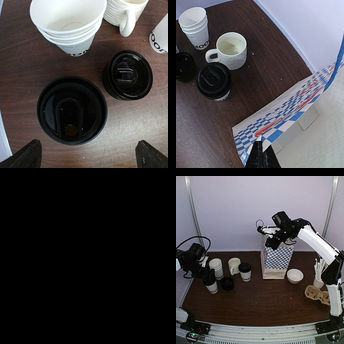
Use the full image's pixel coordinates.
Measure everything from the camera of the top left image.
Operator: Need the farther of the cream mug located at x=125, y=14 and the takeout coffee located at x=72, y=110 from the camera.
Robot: The cream mug is deeper.
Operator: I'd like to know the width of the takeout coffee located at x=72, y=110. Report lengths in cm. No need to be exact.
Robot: It's about 8 cm across.
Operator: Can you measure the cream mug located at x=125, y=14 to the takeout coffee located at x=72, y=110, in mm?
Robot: approx 203 mm
